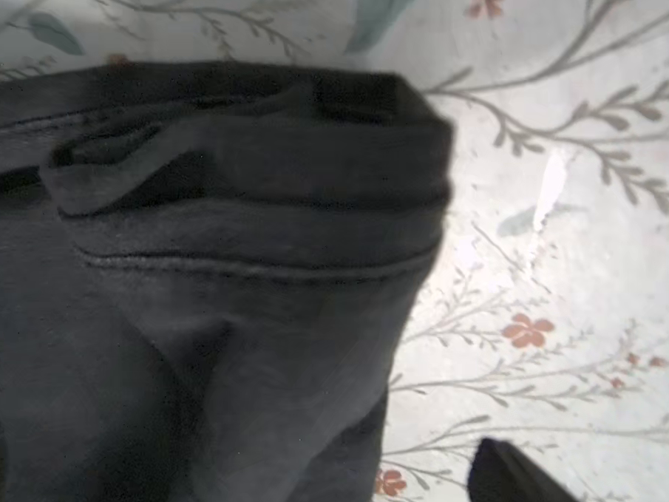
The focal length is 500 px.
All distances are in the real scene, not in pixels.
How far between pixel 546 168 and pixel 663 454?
10.8 centimetres

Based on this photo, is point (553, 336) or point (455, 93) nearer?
point (455, 93)

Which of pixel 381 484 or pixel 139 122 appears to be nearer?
pixel 139 122

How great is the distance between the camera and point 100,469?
0.720ft

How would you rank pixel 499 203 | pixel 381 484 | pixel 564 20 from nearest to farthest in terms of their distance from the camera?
pixel 564 20 → pixel 499 203 → pixel 381 484

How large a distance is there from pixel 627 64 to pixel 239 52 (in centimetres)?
10.9

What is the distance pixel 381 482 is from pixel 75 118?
0.184 m

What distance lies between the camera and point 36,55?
15.9cm

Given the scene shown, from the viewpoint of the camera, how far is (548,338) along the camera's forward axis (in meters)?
0.188

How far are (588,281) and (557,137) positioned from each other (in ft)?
0.152

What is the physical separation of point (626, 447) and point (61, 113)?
22.4 centimetres

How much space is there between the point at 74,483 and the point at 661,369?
23.3 centimetres

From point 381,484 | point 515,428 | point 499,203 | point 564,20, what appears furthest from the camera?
point 381,484

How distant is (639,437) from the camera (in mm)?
201

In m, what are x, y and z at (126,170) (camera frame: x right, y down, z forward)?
(-0.054, -0.019, 0.119)

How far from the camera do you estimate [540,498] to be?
0.091m

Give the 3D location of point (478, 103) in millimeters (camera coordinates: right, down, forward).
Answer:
(41, -42, 153)

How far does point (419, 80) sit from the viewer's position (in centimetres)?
15.2

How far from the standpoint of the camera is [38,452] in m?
0.216

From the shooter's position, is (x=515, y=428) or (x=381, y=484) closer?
(x=515, y=428)

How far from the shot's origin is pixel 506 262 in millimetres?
176

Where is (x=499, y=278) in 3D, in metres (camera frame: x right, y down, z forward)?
(0.052, 0.007, 0.179)

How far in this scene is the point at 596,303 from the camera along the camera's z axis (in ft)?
0.589
